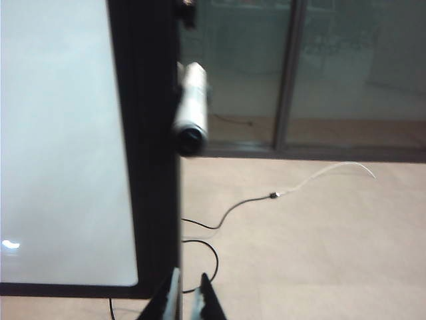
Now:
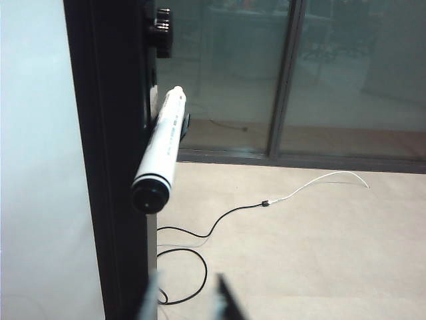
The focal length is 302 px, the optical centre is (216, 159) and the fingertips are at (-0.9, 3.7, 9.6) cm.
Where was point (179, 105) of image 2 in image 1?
[201, 77]
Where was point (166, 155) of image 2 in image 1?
[202, 113]
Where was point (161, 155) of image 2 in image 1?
[197, 112]
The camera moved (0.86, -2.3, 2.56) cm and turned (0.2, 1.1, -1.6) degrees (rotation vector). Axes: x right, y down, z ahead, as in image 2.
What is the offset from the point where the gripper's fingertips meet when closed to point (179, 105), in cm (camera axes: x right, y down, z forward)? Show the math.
In image 1: (201, 77)
Lens distortion: small
With the camera's turn undone = (201, 77) rotated by (-0.2, -1.1, 1.6) degrees = (197, 78)
Parallax in y = 78 - 105 = -27 px
Pixels from centre = 78 - 159 = -81 px
Depth = (focal length * move down - pixels from centre * move ahead) / parallax = (302 * (-2.3) - (-81) * 2.56) / (-27) = (-694.6 - (-207.36)) / (-27) = -487.24 / (-27) = 18.0 cm
Right of the camera = (x - centre x) * depth / focal length = (179 - 216) * 18.0 / 302 = -2.2 cm
Down from the camera = (y - centre y) * depth / focal length = (105 - 159) * 18.0 / 302 = -3.2 cm
From the fingertips = (right, down, depth) - fingertips = (-2.2, -3.2, 18.0) - (-0.9, 3.7, 9.6) = (-1.3, -6.9, 8.4) cm
If I closed now, would that point be between the fingertips? no
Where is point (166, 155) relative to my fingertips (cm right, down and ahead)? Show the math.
In image 1: (202, 113)
Lens distortion: small
With the camera's turn undone = (202, 113) rotated by (-0.2, -1.1, 1.6) degrees = (197, 114)
Parallax in y = 114 - 155 = -41 px
Pixels from centre = 114 - 159 = -45 px
Depth = (focal length * move down - pixels from centre * move ahead) / parallax = (302 * (-2.3) - (-45) * 2.56) / (-41) = (-694.6 - (-115.2)) / (-41) = -579.4 / (-41) = 14.1 cm
Right of the camera = (x - centre x) * depth / focal length = (166 - 216) * 14.1 / 302 = -2.3 cm
Down from the camera = (y - centre y) * depth / focal length = (155 - 159) * 14.1 / 302 = -0.2 cm
From the fingertips = (right, down, depth) - fingertips = (-2.3, -0.2, 14.1) - (-0.9, 3.7, 9.6) = (-1.4, -3.9, 4.5) cm
If I closed now, would that point be between the fingertips? no
